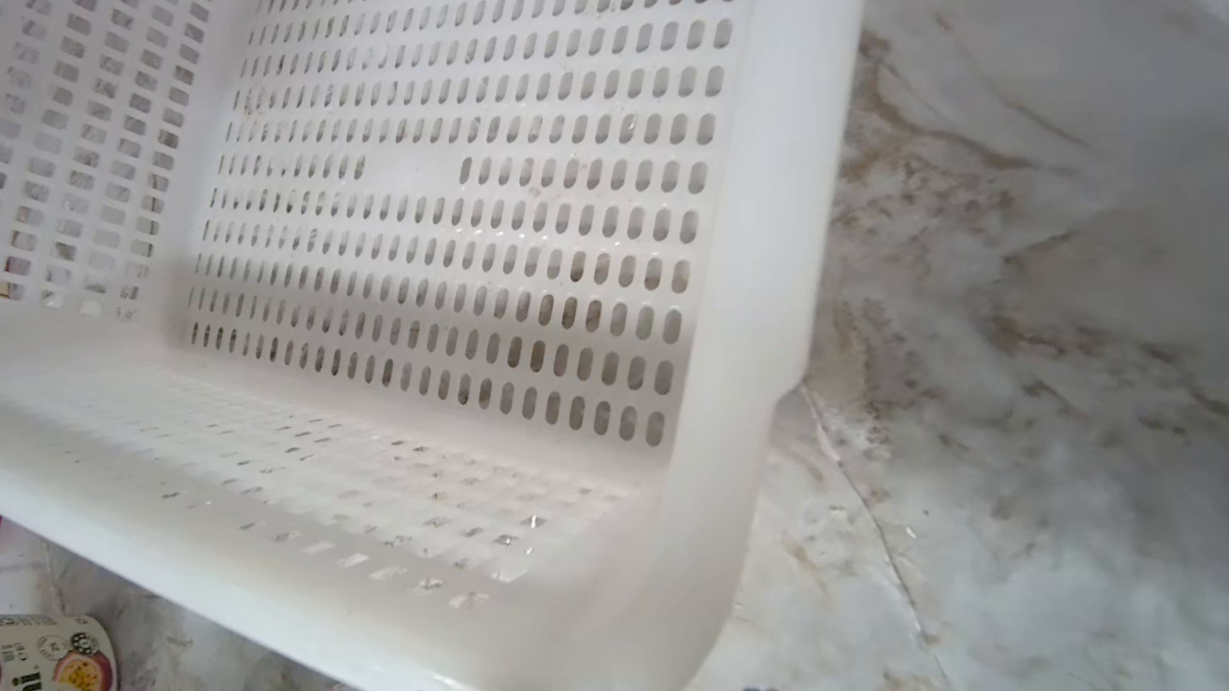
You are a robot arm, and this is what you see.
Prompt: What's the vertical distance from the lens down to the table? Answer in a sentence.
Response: The camera is at 0.200 m.

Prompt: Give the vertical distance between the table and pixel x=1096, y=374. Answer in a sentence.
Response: Its height is 0.000 m.

